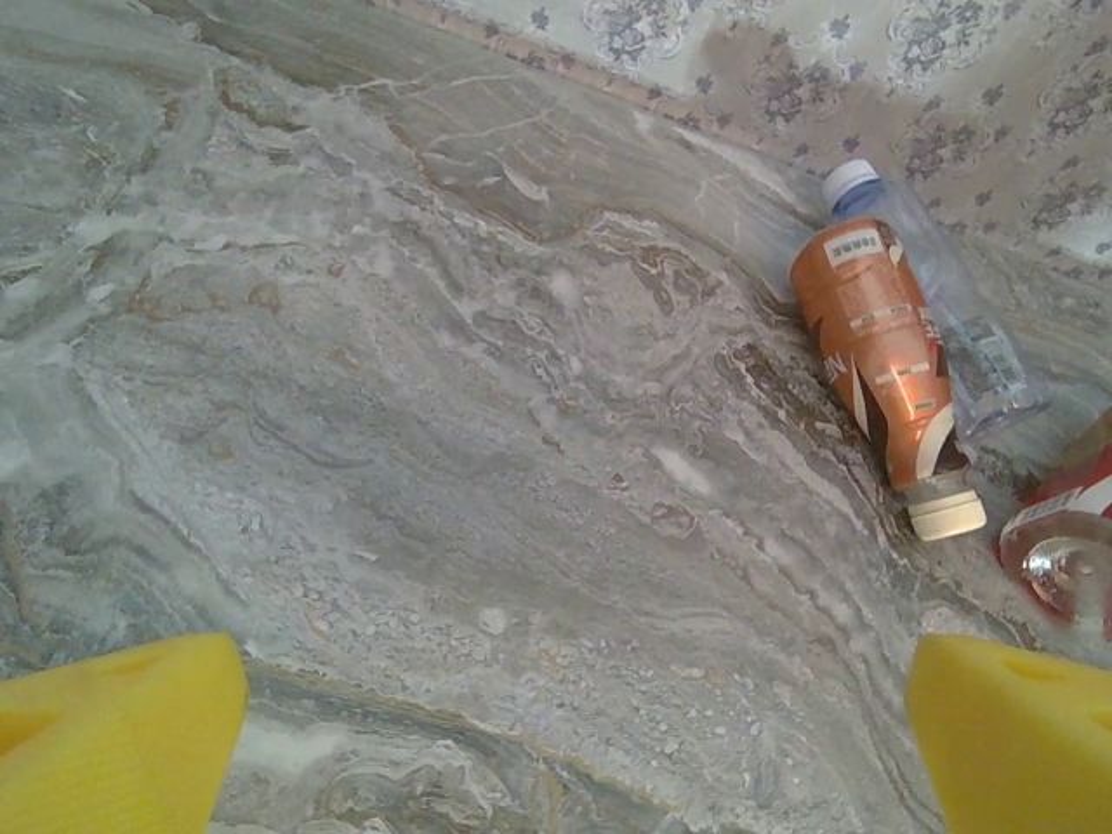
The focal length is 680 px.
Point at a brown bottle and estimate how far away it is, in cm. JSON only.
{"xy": [862, 303], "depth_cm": 33.9}
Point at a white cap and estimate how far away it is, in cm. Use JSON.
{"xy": [855, 172], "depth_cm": 41.5}
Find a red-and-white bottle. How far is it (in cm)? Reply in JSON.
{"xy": [1055, 546], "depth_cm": 32.5}
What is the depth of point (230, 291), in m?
0.288
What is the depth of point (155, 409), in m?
0.256
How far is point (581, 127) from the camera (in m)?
0.415
